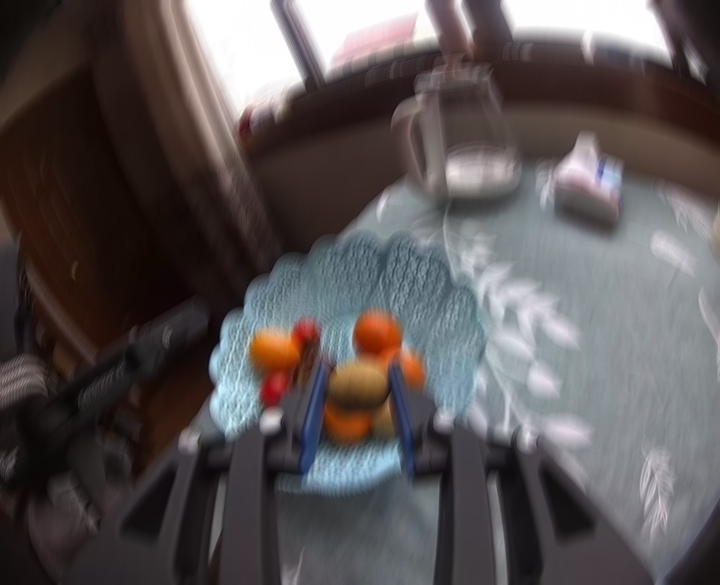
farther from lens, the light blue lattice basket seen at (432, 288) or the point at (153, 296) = point at (153, 296)
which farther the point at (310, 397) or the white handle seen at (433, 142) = white handle seen at (433, 142)
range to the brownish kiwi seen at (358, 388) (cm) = 11
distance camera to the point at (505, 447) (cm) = 7
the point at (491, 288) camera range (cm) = 24
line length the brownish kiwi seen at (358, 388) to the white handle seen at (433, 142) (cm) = 33
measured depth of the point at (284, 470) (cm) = 6
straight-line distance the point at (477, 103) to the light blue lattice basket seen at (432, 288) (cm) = 26
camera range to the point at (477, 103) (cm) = 27
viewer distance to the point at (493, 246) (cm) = 28
